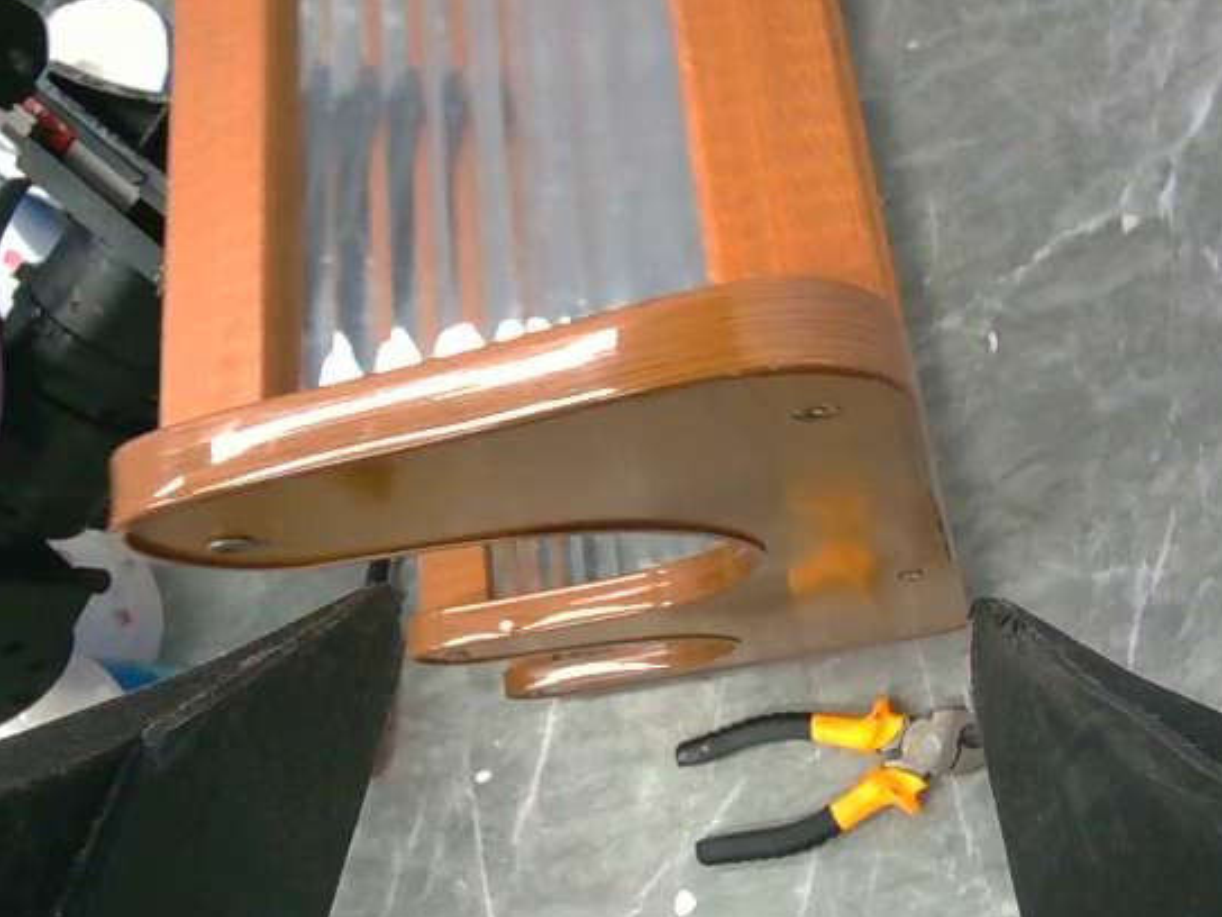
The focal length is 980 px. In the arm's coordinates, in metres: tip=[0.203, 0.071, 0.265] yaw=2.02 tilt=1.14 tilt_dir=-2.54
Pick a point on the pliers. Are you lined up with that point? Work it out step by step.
Pliers: pixel (924, 745)
Where the gripper would land if lowered vertically: (913, 688)
Gap right in the picture ≈ 0.005 m
Gap up in the picture ≈ -0.022 m
Picture right, in the arm's axes = (cos(yaw), sin(yaw)) = (cos(2.02), sin(2.02)) = (-0.434, 0.901)
Picture up, in the arm's axes = (-sin(yaw), cos(yaw)) = (-0.901, -0.434)
Move = gap right * picture right + gap up * picture up = 0.005 * (-0.434, 0.901) + (-0.022) * (-0.901, -0.434) = (0.018, 0.014) m
Target = tip + move = (0.203, 0.071) + (0.018, 0.014) = (0.221, 0.085) m
Distance to move = sqrt(0.018^2 + 0.014^2) = 0.023 m
Lined up (within 0.02 m)? 0.023 >= 0.02, so no
